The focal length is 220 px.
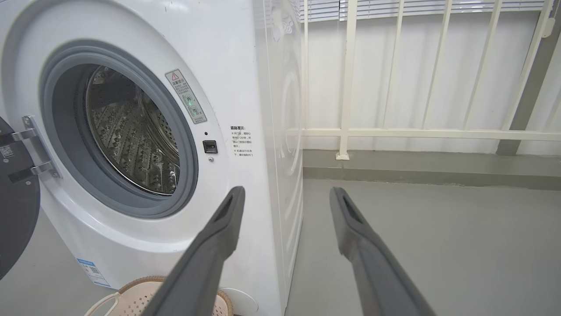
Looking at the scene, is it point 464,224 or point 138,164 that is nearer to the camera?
point 138,164

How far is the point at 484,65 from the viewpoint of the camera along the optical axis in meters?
0.933

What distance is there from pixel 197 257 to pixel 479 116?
145.5 centimetres

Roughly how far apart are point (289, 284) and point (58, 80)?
25.84 inches

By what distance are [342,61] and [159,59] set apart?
3.171ft

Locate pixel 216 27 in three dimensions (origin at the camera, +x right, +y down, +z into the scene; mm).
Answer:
(-74, -158, 259)

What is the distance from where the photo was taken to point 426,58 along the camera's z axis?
999 mm

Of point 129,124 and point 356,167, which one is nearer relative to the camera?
point 129,124

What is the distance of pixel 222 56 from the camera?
0.890 feet

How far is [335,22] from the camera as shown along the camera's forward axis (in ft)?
3.303

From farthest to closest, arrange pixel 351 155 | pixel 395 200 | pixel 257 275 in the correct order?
pixel 351 155
pixel 395 200
pixel 257 275

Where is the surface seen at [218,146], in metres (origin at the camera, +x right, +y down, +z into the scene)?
(-0.094, -0.017, 0.346)

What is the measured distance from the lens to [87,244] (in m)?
0.521

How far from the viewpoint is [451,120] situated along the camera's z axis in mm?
1084

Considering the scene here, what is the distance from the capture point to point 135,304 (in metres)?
0.489

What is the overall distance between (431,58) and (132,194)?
4.292 ft

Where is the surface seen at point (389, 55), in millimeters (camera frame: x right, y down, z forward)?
(544, -493, 1028)

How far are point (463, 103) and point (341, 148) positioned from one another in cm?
64.0

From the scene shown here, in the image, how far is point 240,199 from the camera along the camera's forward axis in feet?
0.316

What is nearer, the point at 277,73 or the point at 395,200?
the point at 277,73

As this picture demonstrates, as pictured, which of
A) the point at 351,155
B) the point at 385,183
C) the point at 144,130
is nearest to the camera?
the point at 144,130

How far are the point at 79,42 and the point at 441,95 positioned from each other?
1.352 metres

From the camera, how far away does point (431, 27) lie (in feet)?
3.106
